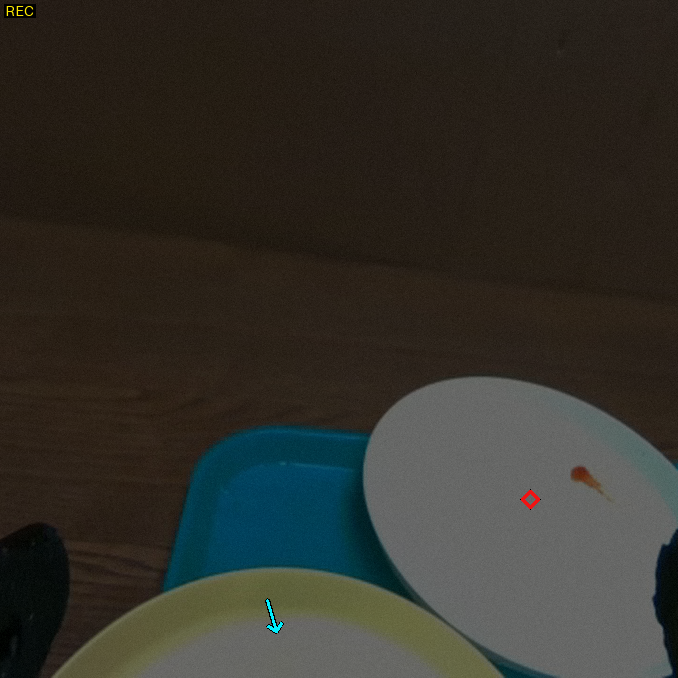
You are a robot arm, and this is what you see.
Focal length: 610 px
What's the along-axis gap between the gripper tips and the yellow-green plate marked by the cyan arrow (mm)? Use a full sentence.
Looking down the gripper's axis, the fingertips are behind the yellow-green plate marked by the cyan arrow by 91 mm.
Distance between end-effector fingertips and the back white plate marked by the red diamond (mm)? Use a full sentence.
The separation between the fingertips and the back white plate marked by the red diamond measures 273 mm.
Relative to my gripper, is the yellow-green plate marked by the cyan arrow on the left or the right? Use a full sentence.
Aligning the TCP with the yellow-green plate marked by the cyan arrow requires a shift to the left.
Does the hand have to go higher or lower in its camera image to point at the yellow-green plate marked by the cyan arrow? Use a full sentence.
In my own camera frame, to point at the yellow-green plate marked by the cyan arrow I have to go down.
